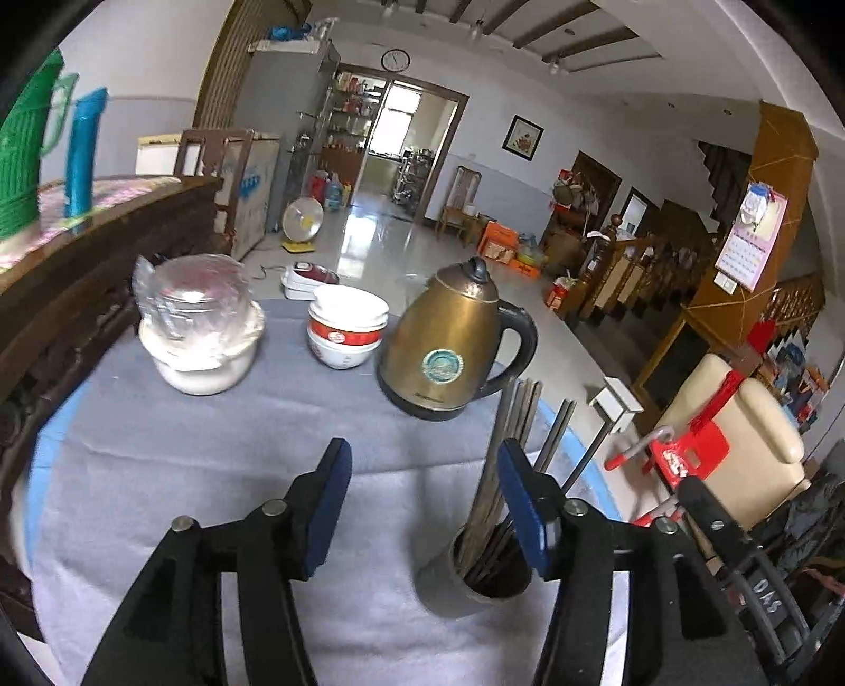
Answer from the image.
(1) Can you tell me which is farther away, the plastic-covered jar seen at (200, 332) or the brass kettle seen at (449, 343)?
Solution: the brass kettle
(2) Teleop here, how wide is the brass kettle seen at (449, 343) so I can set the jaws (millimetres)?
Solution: about 220 mm
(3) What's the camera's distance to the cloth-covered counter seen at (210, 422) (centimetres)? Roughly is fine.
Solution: about 34 cm
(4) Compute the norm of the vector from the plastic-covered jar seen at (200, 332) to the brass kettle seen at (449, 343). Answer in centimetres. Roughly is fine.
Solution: about 31 cm
